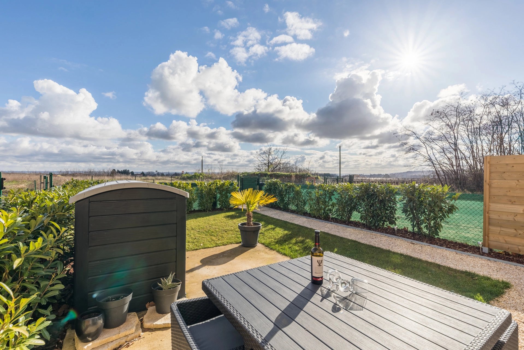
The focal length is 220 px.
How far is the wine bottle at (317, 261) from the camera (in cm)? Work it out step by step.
Edges: (317, 230), (317, 284)
Actual span ≈ 36.0 cm
Apparent span = 284 - 230 = 54 px
Depth = focal length * actual span / apparent span = 220 * 36.0 / 54 = 146.7 cm
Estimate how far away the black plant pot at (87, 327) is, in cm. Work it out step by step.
Edges: (89, 310), (89, 341)
Actual span ≈ 25.7 cm
Apparent span = 341 - 310 = 31 px
Depth = focal length * actual span / apparent span = 220 * 25.7 / 31 = 182.4 cm
